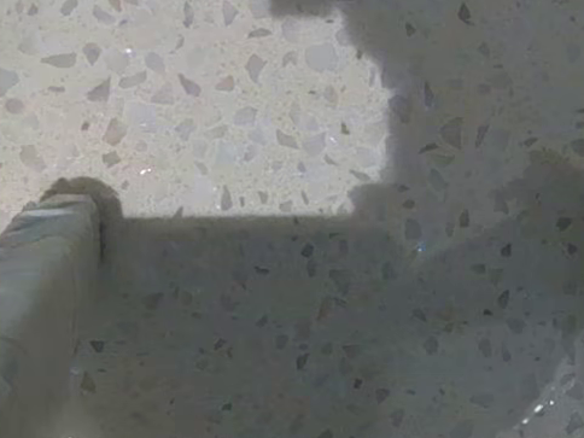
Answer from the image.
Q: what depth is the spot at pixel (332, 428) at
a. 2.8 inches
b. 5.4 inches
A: b. 5.4 inches
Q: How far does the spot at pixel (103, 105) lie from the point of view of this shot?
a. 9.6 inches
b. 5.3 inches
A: b. 5.3 inches
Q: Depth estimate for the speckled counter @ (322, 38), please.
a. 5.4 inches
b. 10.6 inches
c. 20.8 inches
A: a. 5.4 inches
